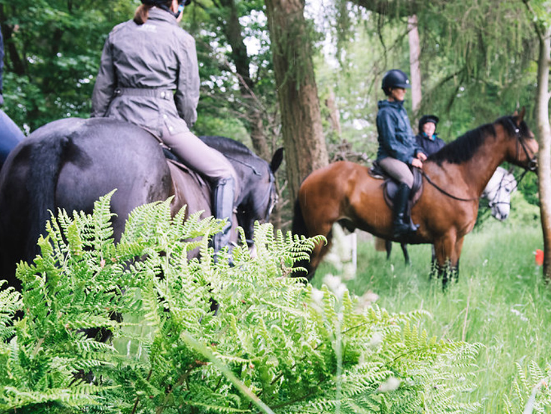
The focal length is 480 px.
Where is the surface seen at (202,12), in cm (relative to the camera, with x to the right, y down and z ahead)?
(-186, -502, 1270)

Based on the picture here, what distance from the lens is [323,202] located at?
6.24m

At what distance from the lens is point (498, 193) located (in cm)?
930

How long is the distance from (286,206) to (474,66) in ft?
21.4

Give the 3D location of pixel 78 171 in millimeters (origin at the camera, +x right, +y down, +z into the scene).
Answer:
(-946, -170, 2423)

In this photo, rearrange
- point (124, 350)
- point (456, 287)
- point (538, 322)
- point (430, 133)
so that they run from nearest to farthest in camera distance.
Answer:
point (124, 350)
point (538, 322)
point (456, 287)
point (430, 133)

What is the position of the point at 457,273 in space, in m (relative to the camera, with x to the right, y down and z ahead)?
(2.40, 0.87, 6.20)

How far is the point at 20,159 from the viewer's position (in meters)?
2.46

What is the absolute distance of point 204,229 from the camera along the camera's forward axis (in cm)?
71

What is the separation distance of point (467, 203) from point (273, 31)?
11.6 ft

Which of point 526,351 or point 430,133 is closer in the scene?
point 526,351

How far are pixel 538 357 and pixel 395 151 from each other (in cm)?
376

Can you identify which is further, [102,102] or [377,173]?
[377,173]

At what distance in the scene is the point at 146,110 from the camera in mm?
3365

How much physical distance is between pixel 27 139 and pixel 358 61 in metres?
20.9

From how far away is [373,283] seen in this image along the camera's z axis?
5.58 m

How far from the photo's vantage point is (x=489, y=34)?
571 centimetres

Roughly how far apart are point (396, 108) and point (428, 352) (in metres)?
6.15

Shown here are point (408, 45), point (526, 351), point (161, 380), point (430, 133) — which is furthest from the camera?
point (408, 45)

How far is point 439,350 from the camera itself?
597 millimetres

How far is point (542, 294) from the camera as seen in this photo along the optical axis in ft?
16.1

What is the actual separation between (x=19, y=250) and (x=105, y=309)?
2030 mm

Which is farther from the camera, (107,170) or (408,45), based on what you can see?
(408,45)
